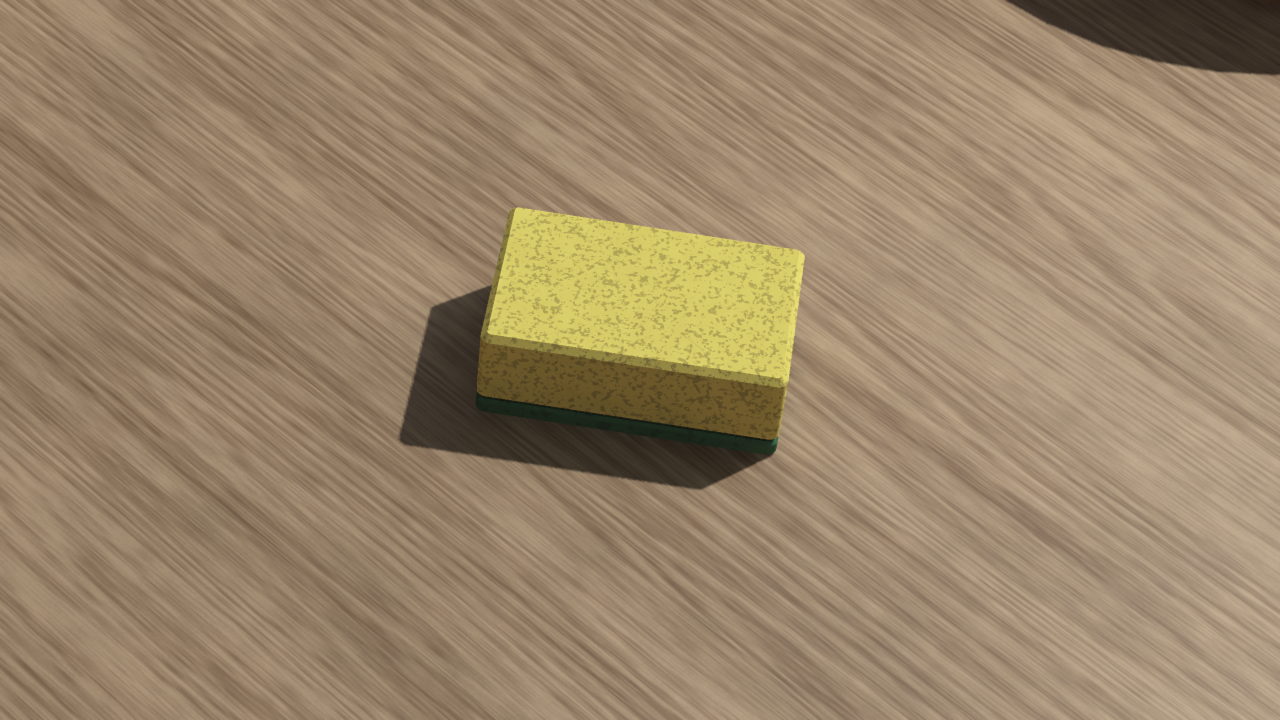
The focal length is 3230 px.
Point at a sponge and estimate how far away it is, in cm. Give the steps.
Position in the image: (640, 331)
Edge pixels: (487, 307), (791, 353)
Apparent size = sqrt((791 - 487)**2 + (353 - 307)**2) = 307 px
Physical size ~ 9.5 cm
Depth = focal length * physical size / apparent size = 3230 * 9.5 / 307 = 100.0 cm
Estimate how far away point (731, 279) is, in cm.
101.6
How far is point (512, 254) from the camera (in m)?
1.01
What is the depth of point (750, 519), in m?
0.99
